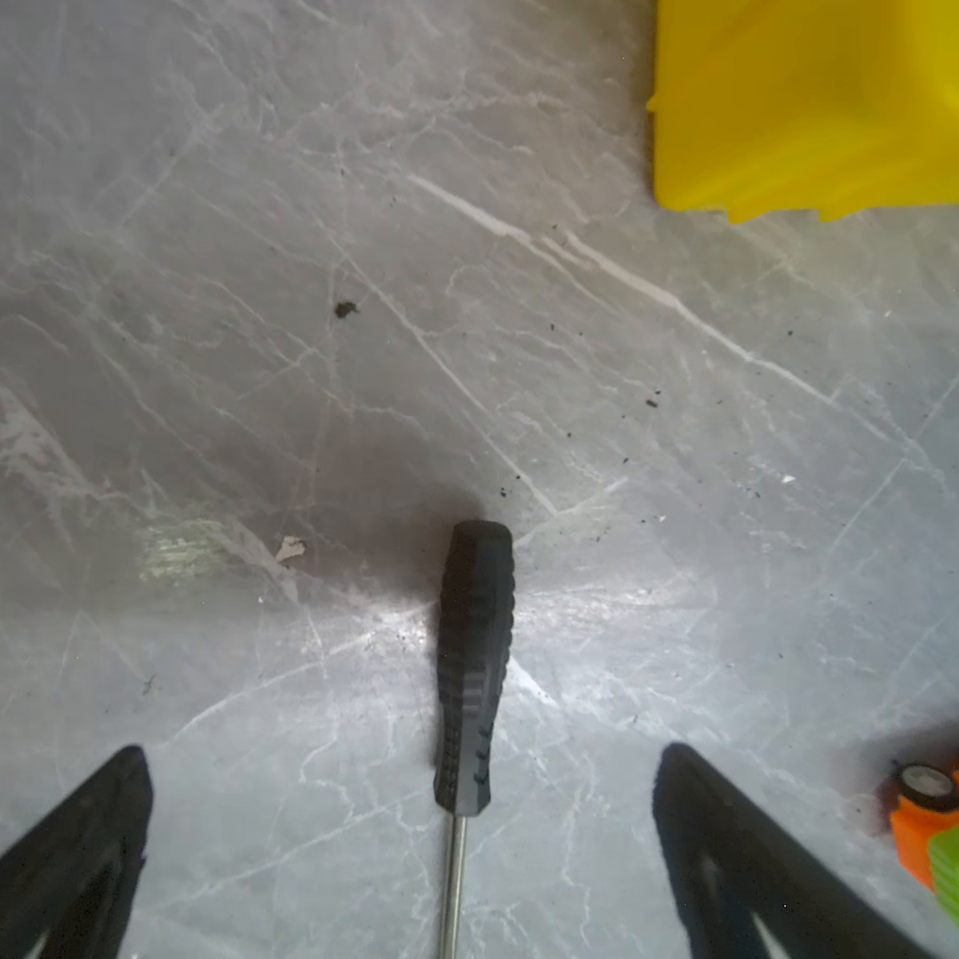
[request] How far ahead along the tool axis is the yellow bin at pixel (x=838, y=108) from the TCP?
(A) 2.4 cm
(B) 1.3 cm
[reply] A
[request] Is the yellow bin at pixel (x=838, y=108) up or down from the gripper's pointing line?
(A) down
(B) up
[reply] B
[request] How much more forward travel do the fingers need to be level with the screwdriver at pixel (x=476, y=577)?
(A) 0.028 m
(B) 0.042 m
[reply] B
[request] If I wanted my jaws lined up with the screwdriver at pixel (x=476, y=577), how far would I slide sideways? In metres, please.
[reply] Right by 0.016 m
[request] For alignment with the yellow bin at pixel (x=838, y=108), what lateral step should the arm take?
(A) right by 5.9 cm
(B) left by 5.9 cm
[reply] A
